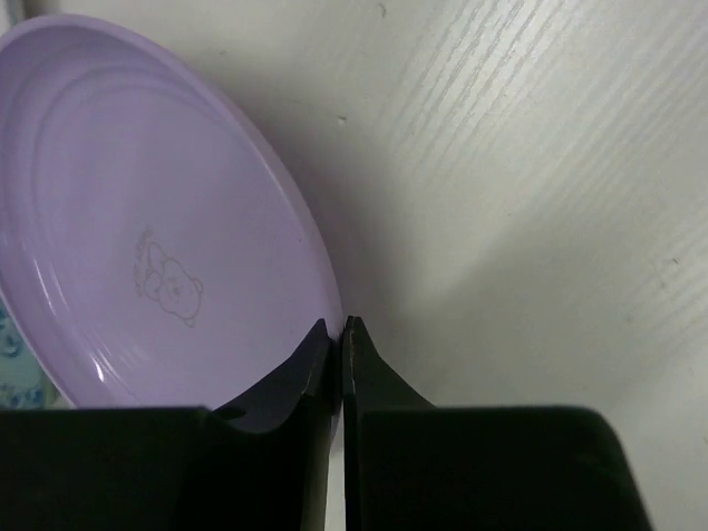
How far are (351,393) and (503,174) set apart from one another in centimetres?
10.5

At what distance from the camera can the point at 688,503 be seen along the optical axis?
158 millimetres

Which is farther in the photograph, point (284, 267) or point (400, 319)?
point (400, 319)

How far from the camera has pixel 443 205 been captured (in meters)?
0.166

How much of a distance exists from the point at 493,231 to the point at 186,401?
16.2 cm

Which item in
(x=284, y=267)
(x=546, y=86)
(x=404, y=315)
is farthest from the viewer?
(x=404, y=315)

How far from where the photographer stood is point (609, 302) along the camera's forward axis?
15.1 cm

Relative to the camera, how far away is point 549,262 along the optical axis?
156 mm

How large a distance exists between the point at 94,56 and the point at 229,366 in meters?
0.133

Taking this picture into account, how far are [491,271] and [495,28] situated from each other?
0.083m

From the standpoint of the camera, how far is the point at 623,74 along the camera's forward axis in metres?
0.132

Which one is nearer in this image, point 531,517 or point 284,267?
point 531,517

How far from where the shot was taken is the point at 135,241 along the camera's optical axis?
0.201 m

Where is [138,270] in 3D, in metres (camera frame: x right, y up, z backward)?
(-0.101, -0.002, -0.206)

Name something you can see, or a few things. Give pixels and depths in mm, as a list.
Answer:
- lavender plate (153, 221): 192 mm

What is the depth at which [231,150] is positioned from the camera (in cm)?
16.0

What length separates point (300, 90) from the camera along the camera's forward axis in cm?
17.8

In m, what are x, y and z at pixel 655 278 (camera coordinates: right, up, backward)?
(0.099, -0.004, -0.143)
